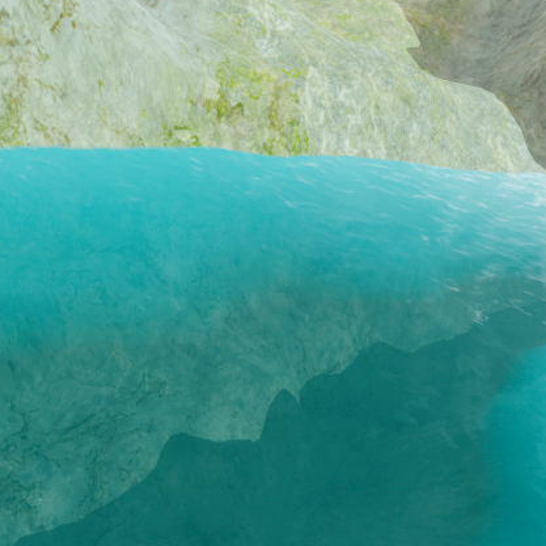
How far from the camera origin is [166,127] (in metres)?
18.6

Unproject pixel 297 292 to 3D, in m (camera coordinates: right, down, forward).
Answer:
(1.11, 1.00, 19.17)

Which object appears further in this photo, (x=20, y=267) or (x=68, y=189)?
(x=68, y=189)

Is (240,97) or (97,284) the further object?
(240,97)

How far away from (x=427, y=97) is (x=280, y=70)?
9191 mm

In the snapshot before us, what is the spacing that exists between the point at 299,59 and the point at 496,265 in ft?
51.9

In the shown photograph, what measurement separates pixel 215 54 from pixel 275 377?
49.6 feet

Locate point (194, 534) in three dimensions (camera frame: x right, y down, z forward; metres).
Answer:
(-2.41, 8.03, 11.84)

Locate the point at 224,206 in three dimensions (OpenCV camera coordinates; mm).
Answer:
(-2118, -2751, 18533)

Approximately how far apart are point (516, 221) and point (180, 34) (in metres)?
20.9

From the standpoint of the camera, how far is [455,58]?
119 feet

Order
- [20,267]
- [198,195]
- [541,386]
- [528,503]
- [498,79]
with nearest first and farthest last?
[528,503]
[20,267]
[541,386]
[198,195]
[498,79]

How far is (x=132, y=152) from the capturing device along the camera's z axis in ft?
56.8

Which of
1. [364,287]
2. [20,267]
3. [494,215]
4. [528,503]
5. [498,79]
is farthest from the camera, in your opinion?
[498,79]

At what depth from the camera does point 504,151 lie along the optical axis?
28.5m

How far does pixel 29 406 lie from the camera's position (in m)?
12.8

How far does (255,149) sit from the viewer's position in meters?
20.2

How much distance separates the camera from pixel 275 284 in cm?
1887

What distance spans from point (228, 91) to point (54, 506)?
18093mm

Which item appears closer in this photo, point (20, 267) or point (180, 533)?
point (180, 533)

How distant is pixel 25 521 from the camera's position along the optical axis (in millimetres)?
11103

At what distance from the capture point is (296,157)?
21067mm

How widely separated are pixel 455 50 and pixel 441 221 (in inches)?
802
